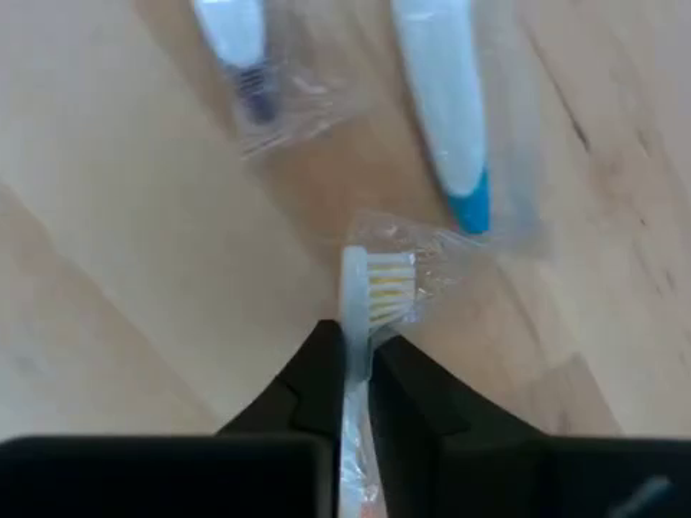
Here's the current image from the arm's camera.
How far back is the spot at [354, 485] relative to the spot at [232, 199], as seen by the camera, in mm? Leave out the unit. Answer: 23
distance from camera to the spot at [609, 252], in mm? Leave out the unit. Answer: 118
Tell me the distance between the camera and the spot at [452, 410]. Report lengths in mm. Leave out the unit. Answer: 65
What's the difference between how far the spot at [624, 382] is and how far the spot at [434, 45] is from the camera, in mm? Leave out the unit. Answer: 44
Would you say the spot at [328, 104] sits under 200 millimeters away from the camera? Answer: yes
